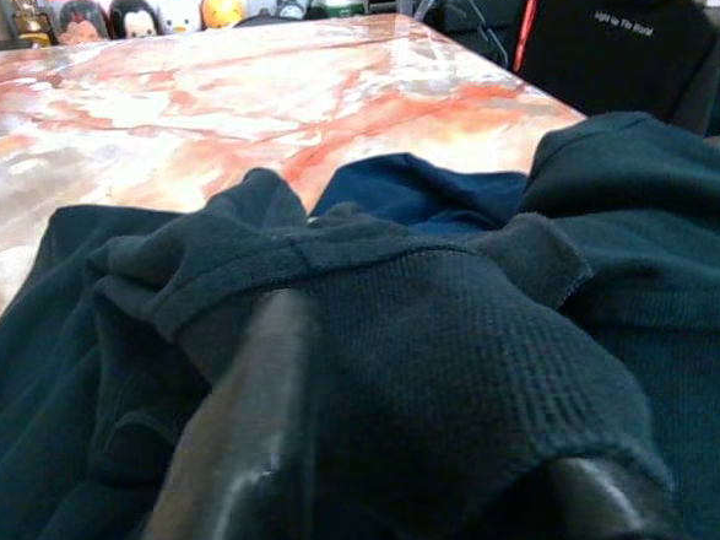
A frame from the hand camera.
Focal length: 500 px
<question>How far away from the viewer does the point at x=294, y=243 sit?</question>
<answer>approx. 11.7 centimeters</answer>
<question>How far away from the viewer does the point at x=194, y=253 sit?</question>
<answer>approx. 11.9 centimeters</answer>
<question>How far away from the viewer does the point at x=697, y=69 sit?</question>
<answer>approx. 75.6 centimeters</answer>
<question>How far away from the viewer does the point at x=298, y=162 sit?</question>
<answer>approx. 35.6 centimeters</answer>
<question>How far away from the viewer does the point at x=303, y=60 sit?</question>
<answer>approx. 55.8 centimeters</answer>
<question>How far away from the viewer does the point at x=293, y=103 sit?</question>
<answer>approx. 45.0 centimeters</answer>
